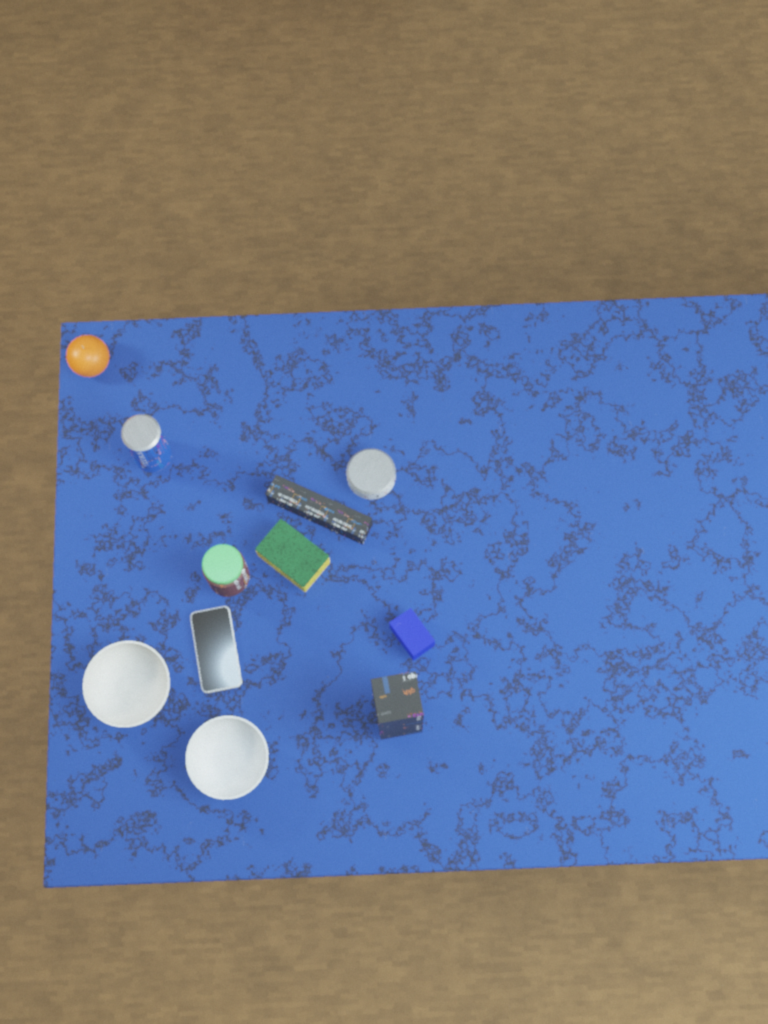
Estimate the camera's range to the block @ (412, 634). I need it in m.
About 2.28 m.
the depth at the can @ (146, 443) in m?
The depth is 2.30 m.
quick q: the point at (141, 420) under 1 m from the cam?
no
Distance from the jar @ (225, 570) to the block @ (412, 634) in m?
~0.33 m
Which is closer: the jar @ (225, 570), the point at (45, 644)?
The jar @ (225, 570) is nearer.
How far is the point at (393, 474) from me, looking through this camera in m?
2.37 m from the camera.
